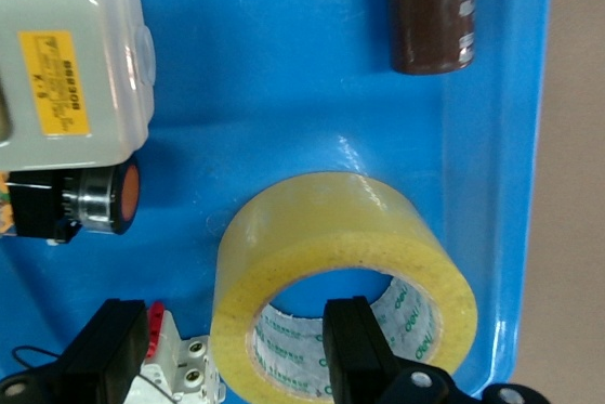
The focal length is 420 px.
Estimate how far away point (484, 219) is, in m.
0.184
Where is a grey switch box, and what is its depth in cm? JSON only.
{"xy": [22, 72], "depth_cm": 11.9}
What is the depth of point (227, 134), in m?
0.183
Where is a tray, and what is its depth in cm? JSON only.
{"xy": [270, 29], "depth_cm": 16.4}
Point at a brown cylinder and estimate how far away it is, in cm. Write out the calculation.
Location: (432, 4)
Endpoints: (389, 5), (474, 5)
Span in the image = 474 − 389 = 85 px
Physical span ≈ 2.8 cm
Distance from the camera = focal length × physical span ÷ span in the image = 420 × 2.8 ÷ 85 = 13.8 cm
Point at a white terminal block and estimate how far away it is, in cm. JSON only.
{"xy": [176, 377], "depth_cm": 21.4}
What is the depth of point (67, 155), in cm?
13.1
